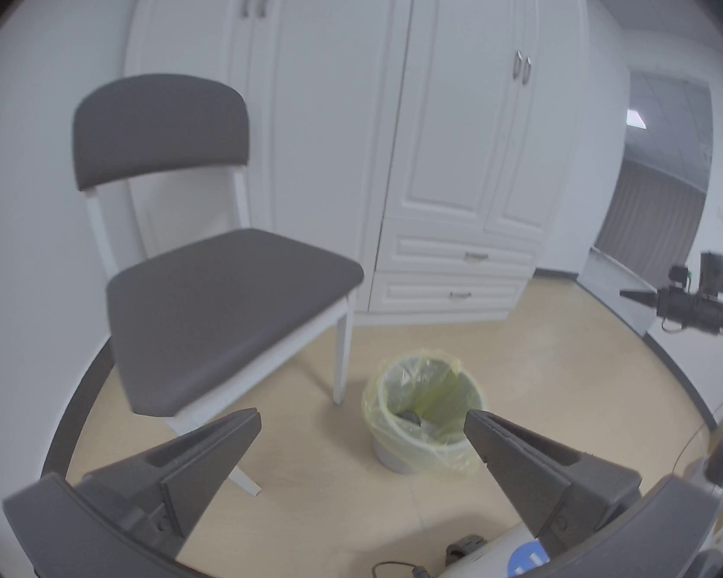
| pixel x=445, y=316 or pixel x=300, y=144 in front | pixel x=300, y=144 |
| lens-to-pixel x=382, y=100 distance (centimetres) | 49.9 |
| pixel x=447, y=269 distance from viewpoint (centimetres) | 82.6 |
| pixel x=325, y=366 compared to pixel x=314, y=443, nearer | pixel x=314, y=443 |
| depth of pixel x=245, y=467 (centimetres) | 40.8 |
| Euclidean distance pixel x=300, y=144 to pixel x=447, y=269 (centimetres) | 64.8 |
